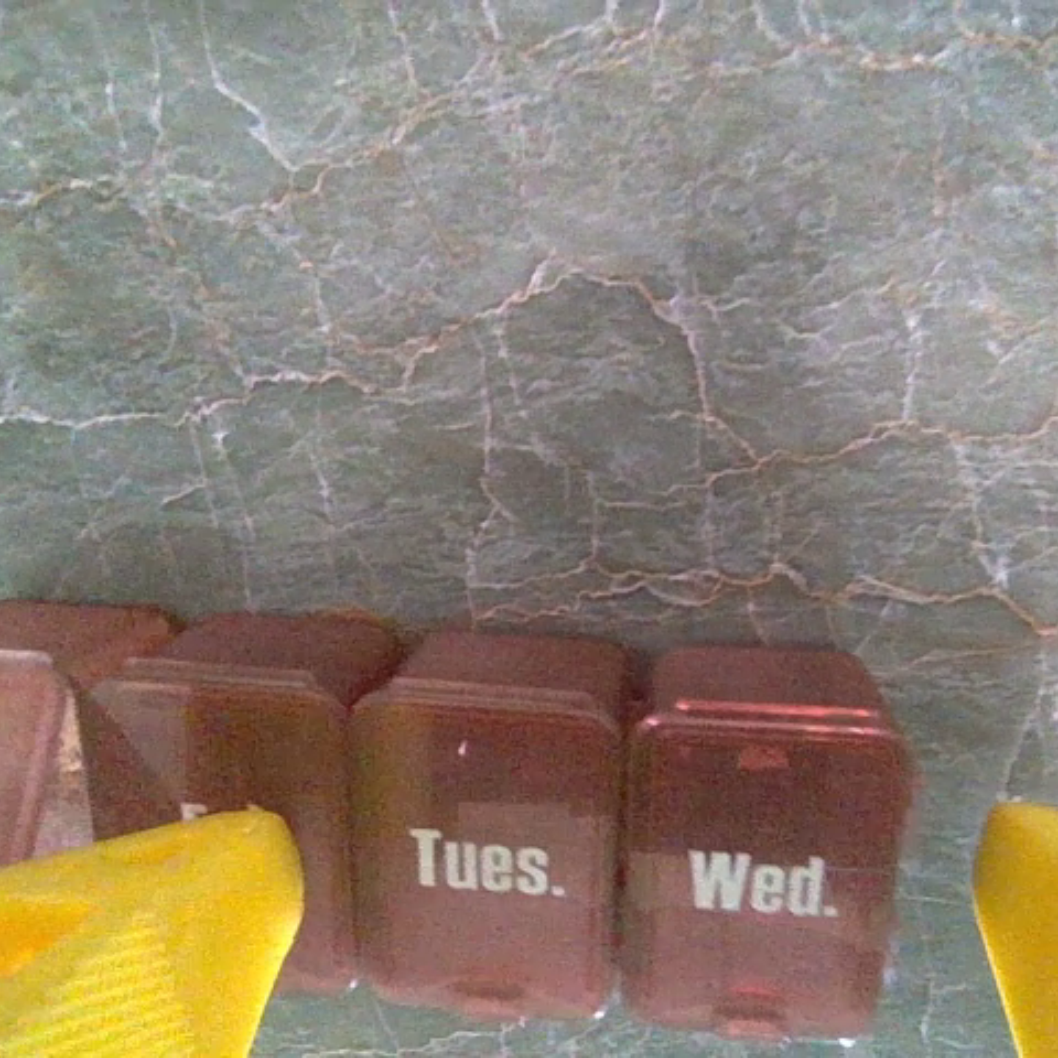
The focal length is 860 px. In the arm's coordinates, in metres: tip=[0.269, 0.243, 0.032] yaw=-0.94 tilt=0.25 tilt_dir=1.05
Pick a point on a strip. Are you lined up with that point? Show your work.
Strip: pixel (629, 937)
Going straight down, the gripper lands at: (629, 845)
Offset right in the picture ≈ 0.000 m
Offset up in the picture ≈ -0.008 m
Picture right, in the arm's axes = (cos(yaw), sin(yaw)) = (cos(-0.94), sin(-0.94)) = (0.590, -0.808)
Picture up, in the arm's axes = (-sin(yaw), cos(yaw)) = (0.808, 0.590)
Move = offset right * picture right + offset up * picture up = 0.000 * (0.590, -0.808) + (-0.008) * (0.808, 0.590) = (-0.006, -0.005) m
Target = tip + move = (0.269, 0.243) + (-0.006, -0.005) = (0.263, 0.238) m
Distance to move = sqrt((-0.006)^2 + (-0.005)^2) = 0.008 m
Lined up (within 0.02 m)? 0.008 < 0.02, so yes
